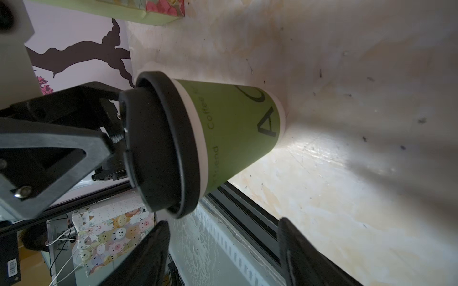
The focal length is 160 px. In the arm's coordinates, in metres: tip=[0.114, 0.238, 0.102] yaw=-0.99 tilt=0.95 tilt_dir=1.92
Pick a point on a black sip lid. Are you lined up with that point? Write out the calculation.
Black sip lid: pixel (161, 159)
Going straight down, the gripper lands at: (301, 177)
Gap right in the picture ≈ -0.019 m
Gap up in the picture ≈ 0.040 m
Picture right, in the arm's axes = (cos(yaw), sin(yaw)) = (cos(-0.99), sin(-0.99)) = (0.549, -0.836)
Picture up, in the arm's axes = (-sin(yaw), cos(yaw)) = (0.836, 0.549)
Move = gap right · picture right + gap up · picture up = -0.019 · (0.549, -0.836) + 0.040 · (0.836, 0.549) = (0.023, 0.038) m
Target = tip + move = (0.114, 0.238) + (0.023, 0.038) = (0.137, 0.276) m
Distance to move = √(0.023² + 0.038²) = 0.044 m
Lined up (within 0.02 m)? 0.044 ≥ 0.02, so no
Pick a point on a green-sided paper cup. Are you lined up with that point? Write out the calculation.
Green-sided paper cup: pixel (199, 129)
Going straight down, the gripper lands at: (301, 177)
Gap right in the picture ≈ -0.013 m
Gap up in the picture ≈ 0.053 m
Picture right, in the arm's axes = (cos(yaw), sin(yaw)) = (cos(-0.99), sin(-0.99)) = (0.549, -0.836)
Picture up, in the arm's axes = (-sin(yaw), cos(yaw)) = (0.836, 0.549)
Move = gap right · picture right + gap up · picture up = -0.013 · (0.549, -0.836) + 0.053 · (0.836, 0.549) = (0.037, 0.040) m
Target = tip + move = (0.114, 0.238) + (0.037, 0.040) = (0.151, 0.278) m
Distance to move = √(0.037² + 0.040²) = 0.054 m
Lined up (within 0.02 m)? 0.054 ≥ 0.02, so no
